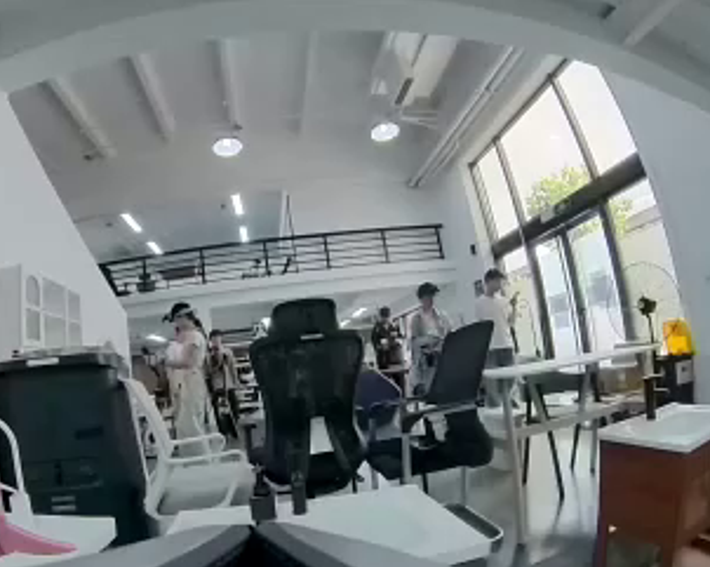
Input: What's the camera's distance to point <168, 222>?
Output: 638.7cm from the camera.
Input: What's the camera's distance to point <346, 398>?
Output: 155.8cm from the camera.
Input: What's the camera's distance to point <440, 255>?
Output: 748.6cm from the camera.
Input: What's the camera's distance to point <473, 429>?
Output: 146.0cm from the camera.
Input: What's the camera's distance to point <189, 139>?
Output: 635.9cm from the camera.
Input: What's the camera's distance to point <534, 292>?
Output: 550.4cm from the camera.
